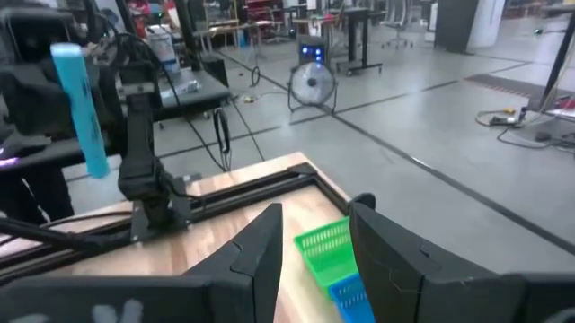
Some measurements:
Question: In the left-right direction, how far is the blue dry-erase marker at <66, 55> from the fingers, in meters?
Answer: left by 0.193 m

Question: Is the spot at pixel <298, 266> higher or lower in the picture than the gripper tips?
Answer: lower

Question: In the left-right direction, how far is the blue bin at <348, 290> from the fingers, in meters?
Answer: right by 0.076 m

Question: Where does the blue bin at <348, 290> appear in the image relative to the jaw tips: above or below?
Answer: below

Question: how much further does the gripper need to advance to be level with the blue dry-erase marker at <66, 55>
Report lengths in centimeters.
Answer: 15.7 cm

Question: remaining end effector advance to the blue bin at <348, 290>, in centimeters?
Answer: 24.0 cm

